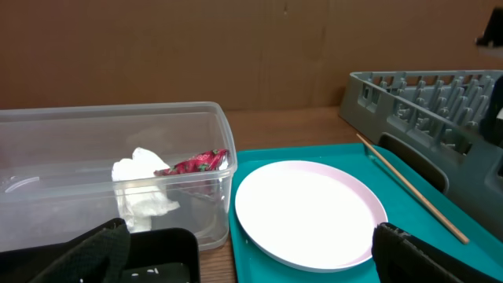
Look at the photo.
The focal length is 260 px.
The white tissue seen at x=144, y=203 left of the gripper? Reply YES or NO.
YES
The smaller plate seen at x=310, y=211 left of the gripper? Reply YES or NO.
NO
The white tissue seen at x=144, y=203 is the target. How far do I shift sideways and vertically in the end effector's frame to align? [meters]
0.101 m to the left / 0.084 m down
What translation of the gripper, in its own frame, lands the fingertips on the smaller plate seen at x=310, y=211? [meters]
0.075 m to the right / 0.155 m down / 0.188 m forward
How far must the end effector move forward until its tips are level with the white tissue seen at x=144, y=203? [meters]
0.118 m
